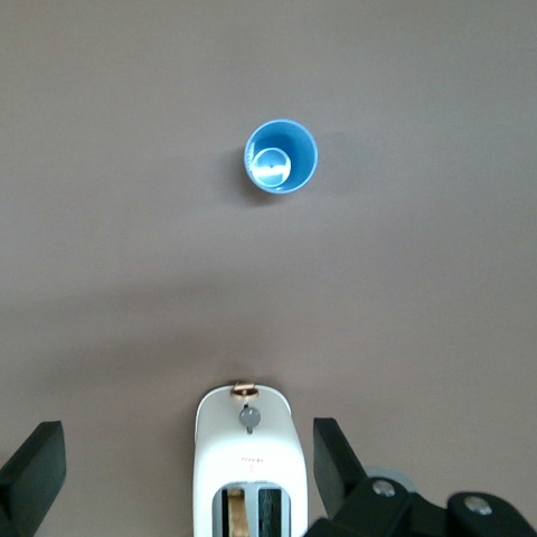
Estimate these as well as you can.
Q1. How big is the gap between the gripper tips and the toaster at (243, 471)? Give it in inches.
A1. 14.1 inches.

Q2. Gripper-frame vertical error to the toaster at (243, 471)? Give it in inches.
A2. Down: 7.9 inches.

